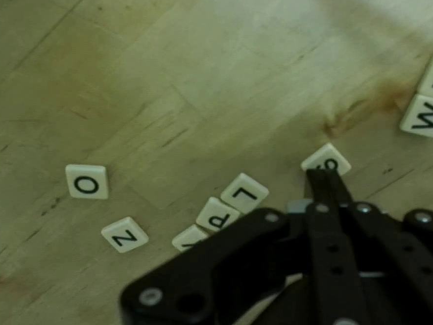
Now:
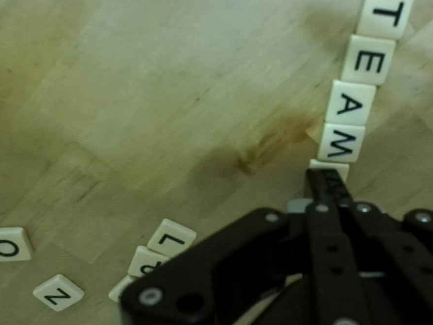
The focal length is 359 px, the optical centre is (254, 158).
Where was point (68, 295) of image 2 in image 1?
[134, 238]
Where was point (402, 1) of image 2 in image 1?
out of view
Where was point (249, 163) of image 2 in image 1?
[334, 127]
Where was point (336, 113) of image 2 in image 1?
[432, 86]
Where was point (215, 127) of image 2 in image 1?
[311, 87]
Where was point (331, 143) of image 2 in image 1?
[418, 115]
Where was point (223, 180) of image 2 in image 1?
[305, 141]
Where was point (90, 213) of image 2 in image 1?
[172, 160]
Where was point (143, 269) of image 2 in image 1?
[212, 220]
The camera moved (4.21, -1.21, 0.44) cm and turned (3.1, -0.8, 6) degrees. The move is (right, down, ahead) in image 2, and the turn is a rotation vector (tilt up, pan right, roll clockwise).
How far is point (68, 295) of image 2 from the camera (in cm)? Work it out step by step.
Match in image 1: (134, 238)
Lens distortion: small
Corrected for the turn = (134, 238) rotated by (-3.1, 0.8, -6) degrees = (148, 270)
Disparity in x = 148 - 68 = 80 px
Pixels from centre = 148 - 254 = -106 px
Depth = (focal length * move right - pixels from centre * move ahead) / disparity = (359 * 4.21 - (-106) * 0.44) / 80 = (1511.39 - (-46.64)) / 80 = 1558.03 / 80 = 19.5 cm
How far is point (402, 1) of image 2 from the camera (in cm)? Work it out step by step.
Match in image 1: out of view, so can't triangulate
Depth by eye: about 13.6 cm
